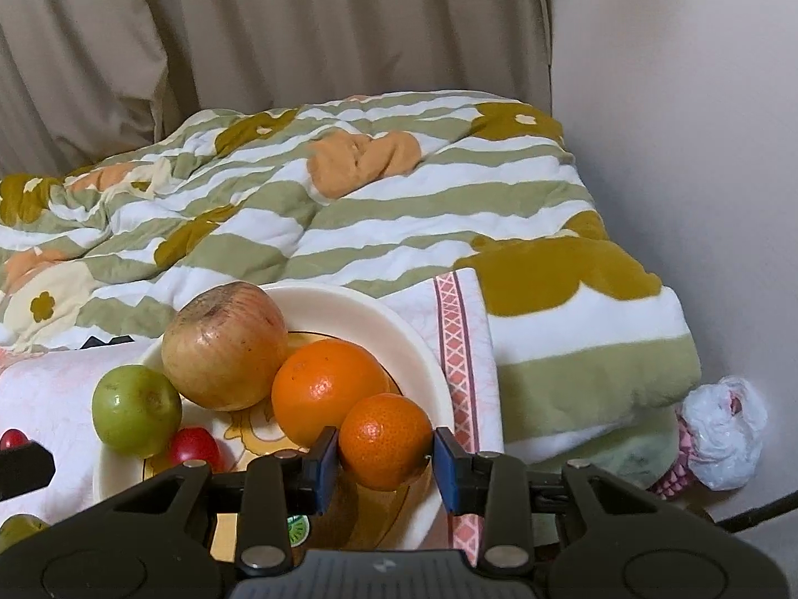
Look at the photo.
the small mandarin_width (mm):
29
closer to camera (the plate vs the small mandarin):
small mandarin
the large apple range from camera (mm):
194
